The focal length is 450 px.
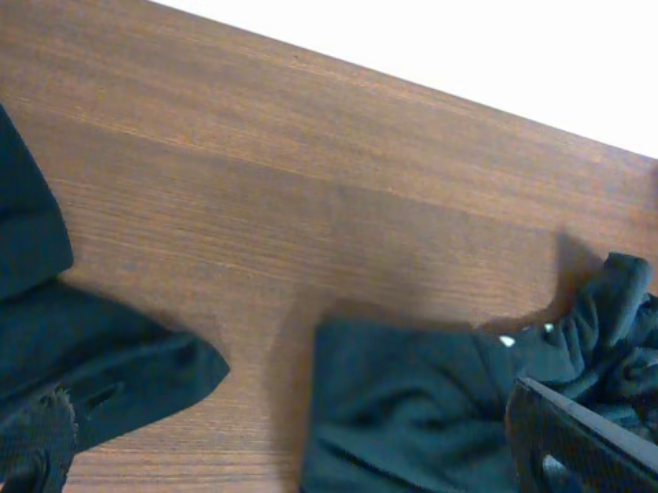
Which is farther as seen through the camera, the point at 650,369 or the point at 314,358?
the point at 650,369

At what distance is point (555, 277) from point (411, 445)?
26.7cm

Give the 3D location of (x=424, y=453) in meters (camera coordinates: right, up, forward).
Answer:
(0.077, -0.170, 0.370)

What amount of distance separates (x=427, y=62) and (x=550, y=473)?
46.9 cm

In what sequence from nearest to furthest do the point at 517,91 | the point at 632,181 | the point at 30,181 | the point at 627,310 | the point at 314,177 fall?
the point at 30,181
the point at 314,177
the point at 627,310
the point at 517,91
the point at 632,181

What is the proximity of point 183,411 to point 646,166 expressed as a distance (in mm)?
665

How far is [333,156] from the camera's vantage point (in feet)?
1.454

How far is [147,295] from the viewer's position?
33.7 centimetres

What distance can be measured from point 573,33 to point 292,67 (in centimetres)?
27.3

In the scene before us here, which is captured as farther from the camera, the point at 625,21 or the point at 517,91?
the point at 517,91

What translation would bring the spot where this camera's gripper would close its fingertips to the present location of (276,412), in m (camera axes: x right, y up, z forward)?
(-0.034, -0.098, 0.256)

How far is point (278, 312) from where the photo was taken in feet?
1.231

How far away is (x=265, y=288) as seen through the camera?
0.377 metres

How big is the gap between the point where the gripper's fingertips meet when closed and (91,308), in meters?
0.266

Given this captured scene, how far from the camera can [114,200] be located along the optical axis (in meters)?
0.348

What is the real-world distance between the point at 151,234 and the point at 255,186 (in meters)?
0.102

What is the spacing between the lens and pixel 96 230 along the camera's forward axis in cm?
33.6

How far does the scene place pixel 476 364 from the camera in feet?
1.329

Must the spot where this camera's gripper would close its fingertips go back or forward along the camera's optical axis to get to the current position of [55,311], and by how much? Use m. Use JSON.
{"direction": "forward", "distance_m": 0.197}

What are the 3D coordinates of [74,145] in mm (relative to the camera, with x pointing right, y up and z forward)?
(-209, 83, 348)

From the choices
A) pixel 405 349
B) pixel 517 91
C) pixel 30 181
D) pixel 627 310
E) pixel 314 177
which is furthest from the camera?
pixel 517 91

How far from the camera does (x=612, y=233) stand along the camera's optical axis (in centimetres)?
56.9

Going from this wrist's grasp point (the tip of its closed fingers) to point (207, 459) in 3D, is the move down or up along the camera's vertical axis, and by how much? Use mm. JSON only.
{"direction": "down", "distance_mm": 124}

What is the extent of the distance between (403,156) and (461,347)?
0.201 meters

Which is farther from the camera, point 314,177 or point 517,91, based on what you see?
point 517,91

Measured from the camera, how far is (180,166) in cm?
37.8

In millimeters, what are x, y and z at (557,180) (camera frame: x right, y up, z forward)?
(274, 80, 559)
